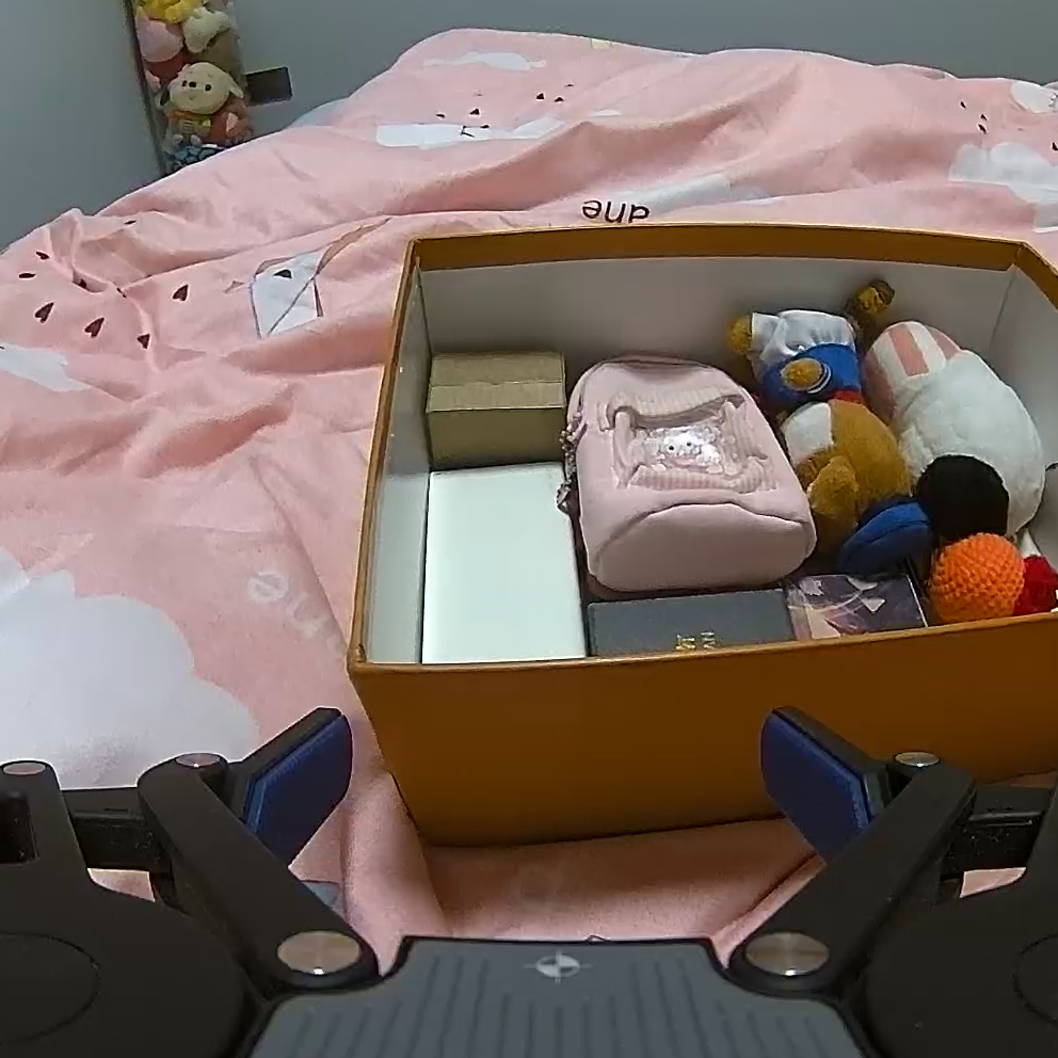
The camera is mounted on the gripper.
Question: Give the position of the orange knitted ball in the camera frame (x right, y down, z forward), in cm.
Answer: (16.7, 1.9, 28.5)

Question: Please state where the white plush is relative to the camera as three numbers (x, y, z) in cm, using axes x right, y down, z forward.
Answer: (17.0, -4.6, 30.3)

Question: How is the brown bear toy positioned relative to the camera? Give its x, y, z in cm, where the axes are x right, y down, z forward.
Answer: (11.3, -2.9, 29.9)

